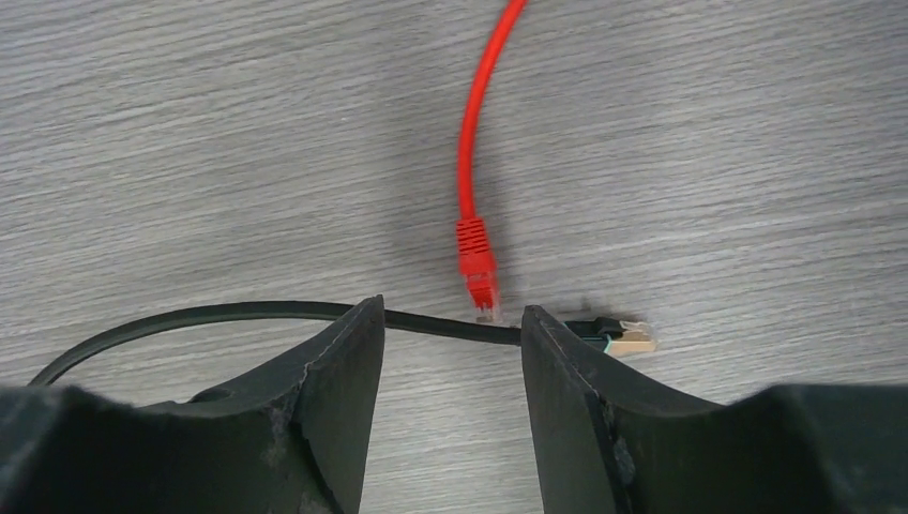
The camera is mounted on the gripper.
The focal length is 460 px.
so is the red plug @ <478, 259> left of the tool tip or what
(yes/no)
No.
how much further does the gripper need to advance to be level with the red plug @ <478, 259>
3.6 cm.
